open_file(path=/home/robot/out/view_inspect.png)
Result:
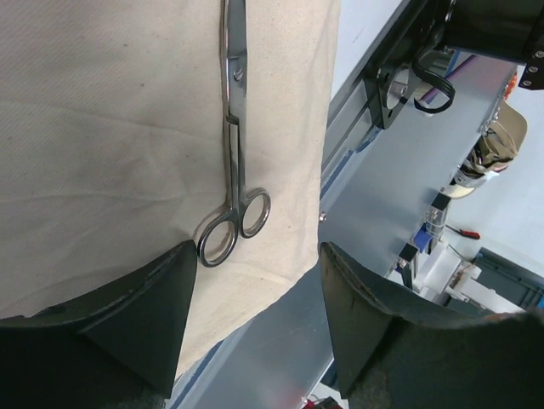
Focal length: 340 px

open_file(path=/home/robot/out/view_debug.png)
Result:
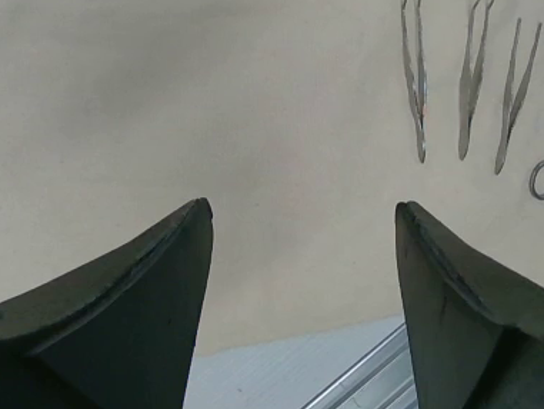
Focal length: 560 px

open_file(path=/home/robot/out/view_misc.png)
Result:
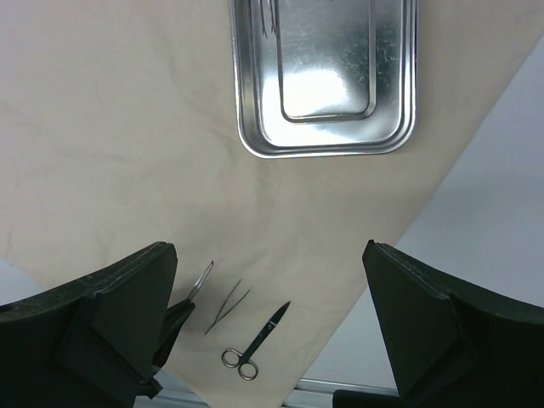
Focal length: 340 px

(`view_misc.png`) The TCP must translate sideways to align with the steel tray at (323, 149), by fifty-seven millimetres right.
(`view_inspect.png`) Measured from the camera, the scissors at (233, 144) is one hundred thirty-nine millimetres away.
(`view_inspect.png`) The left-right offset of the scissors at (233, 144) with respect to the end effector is ten millimetres left.
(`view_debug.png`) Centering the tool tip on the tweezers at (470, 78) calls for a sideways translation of ninety-four millimetres right.
